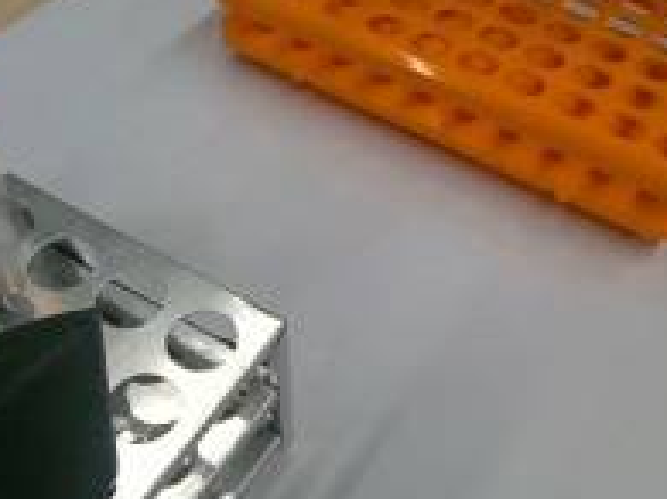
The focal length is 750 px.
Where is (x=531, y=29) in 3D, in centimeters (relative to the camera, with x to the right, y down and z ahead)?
(9.0, -10.0, 33.3)

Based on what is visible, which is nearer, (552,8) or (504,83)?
(504,83)

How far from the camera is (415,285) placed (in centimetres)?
30.1

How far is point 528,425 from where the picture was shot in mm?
263

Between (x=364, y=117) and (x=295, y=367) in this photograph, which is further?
(x=364, y=117)

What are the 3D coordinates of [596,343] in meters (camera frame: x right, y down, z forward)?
(0.105, 0.037, 0.286)

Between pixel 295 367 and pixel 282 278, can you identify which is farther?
pixel 282 278

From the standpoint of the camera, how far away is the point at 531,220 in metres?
0.324

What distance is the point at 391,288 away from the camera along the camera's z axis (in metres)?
0.300

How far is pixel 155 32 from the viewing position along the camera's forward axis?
399 mm

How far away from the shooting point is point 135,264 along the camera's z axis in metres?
0.213

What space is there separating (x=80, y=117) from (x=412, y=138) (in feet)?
0.504

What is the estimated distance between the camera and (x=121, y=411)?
185 millimetres

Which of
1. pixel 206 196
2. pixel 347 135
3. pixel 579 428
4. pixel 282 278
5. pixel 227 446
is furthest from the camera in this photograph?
pixel 347 135

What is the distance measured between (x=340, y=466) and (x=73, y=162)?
7.20 inches

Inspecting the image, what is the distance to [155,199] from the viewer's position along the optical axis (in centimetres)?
32.7

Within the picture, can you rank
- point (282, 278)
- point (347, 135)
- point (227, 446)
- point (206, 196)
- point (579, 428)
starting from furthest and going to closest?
1. point (347, 135)
2. point (206, 196)
3. point (282, 278)
4. point (579, 428)
5. point (227, 446)

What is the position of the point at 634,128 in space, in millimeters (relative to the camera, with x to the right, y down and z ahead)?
(125, -50, 300)

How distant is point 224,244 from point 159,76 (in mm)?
112

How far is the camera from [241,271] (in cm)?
30.4

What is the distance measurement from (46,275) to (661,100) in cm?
24.7

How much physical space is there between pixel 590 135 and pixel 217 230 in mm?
157

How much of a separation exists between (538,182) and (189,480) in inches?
7.64
